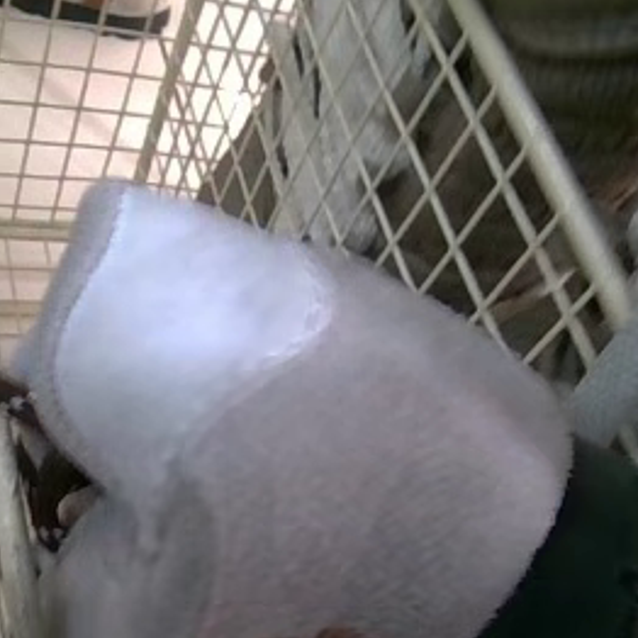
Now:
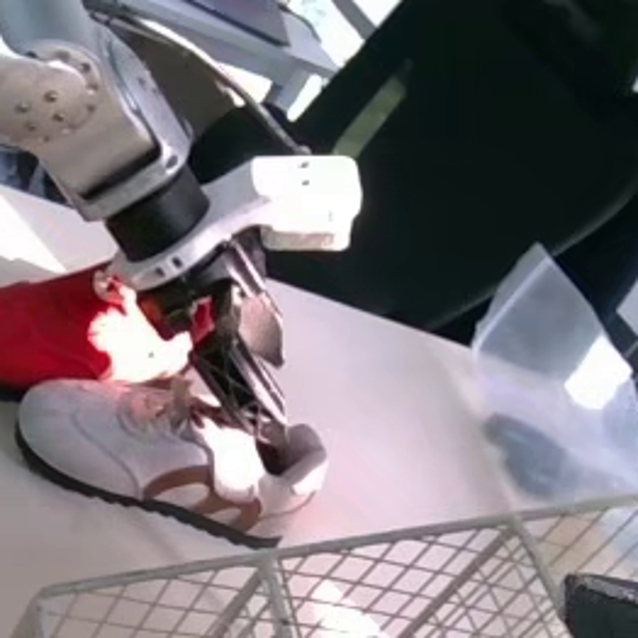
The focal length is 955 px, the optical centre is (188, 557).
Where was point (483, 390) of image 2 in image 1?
out of view
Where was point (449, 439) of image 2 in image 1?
out of view
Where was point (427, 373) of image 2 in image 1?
out of view
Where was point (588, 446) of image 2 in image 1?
out of view
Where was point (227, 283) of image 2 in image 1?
out of view
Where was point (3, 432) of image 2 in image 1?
out of view
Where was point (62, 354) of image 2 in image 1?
out of view
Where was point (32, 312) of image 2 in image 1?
out of view
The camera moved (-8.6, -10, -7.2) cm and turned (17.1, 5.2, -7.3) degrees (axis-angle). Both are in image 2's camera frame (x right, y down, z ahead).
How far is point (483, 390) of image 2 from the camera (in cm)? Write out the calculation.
In image 1: out of view, so can't triangulate
Estimated depth ≈ 77.8 cm
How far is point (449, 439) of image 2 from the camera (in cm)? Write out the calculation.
In image 1: out of view, so can't triangulate
Estimated depth ≈ 70.6 cm
